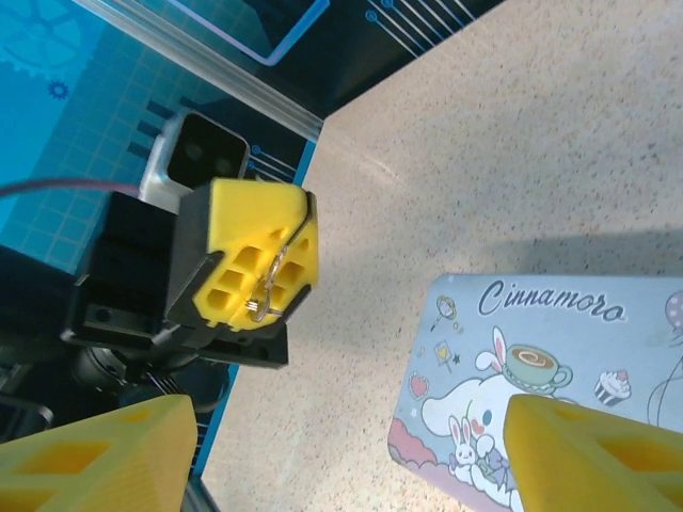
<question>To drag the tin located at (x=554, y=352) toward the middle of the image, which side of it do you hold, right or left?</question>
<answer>Left</answer>
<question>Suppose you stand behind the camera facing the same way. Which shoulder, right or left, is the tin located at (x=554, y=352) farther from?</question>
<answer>Left</answer>
